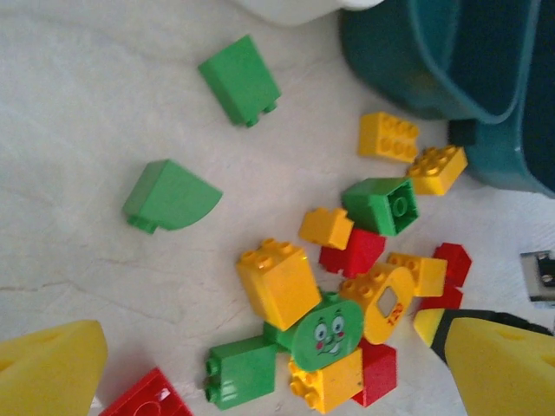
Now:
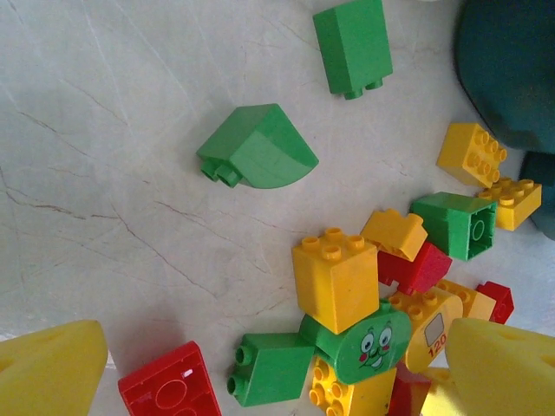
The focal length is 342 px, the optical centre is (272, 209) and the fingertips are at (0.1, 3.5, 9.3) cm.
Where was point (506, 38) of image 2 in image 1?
[377, 38]
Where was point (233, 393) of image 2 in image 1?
[211, 400]
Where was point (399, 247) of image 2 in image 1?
[328, 240]
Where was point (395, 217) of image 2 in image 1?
[324, 214]
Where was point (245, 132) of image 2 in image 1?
[148, 190]
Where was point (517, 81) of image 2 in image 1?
[398, 70]
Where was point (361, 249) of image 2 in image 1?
[289, 253]
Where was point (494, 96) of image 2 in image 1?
[389, 84]
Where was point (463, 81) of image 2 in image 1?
[361, 77]
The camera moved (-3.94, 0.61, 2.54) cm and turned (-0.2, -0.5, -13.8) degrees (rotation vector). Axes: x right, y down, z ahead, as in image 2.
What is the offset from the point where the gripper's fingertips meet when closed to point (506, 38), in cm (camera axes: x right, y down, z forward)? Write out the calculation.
In image 1: (377, 38)
Lens distortion: small
With the camera's turn undone = (377, 38) rotated by (0.2, 0.5, 13.8) degrees = (419, 66)
Parallax in x = 419 − 506 = -87 px
Pixels from centre = 419 − 272 = 147 px
Depth = (focal length × move right − pixels from centre × move ahead) ÷ parallax = (342 × (-3.94) − 147 × 2.54) ÷ (-87) = (-1347.48 − 373.38) ÷ (-87) = -1720.86 ÷ (-87) = 19.8 cm
Right of the camera ≈ 13.8 cm
Down from the camera ≈ -10.0 cm
Offset = (right, down, depth) − fingertips = (13.8, -10.0, 19.8) − (0.1, 3.5, 9.3) = (13.7, -13.5, 10.5) cm
Between the fingers? no
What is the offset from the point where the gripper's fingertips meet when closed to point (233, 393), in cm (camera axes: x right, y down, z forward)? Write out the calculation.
In image 1: (211, 400)
Lens distortion: small
With the camera's turn undone = (211, 400) rotated by (0.2, 0.5, 13.8) degrees = (171, 378)
Parallax in x = 171 − 233 = -62 px
Pixels from centre = 171 − 272 = -101 px
Depth = (focal length × move right − pixels from centre × move ahead) ÷ parallax = (342 × (-3.94) − (-101) × 2.54) ÷ (-62) = (-1347.48 − (-256.54)) ÷ (-62) = -1090.94 ÷ (-62) = 17.6 cm
Right of the camera = (x − centre x) × depth ÷ focal length = (233 − 272) × 17.6 ÷ 342 = -2.0 cm
Down from the camera = (y − centre y) × depth ÷ focal length = (393 − 209) × 17.6 ÷ 342 = 9.5 cm
Offset = (right, down, depth) − fingertips = (-2.0, 9.5, 17.6) − (0.1, 3.5, 9.3) = (-2.1, 6.0, 8.3) cm
Between the fingers? no
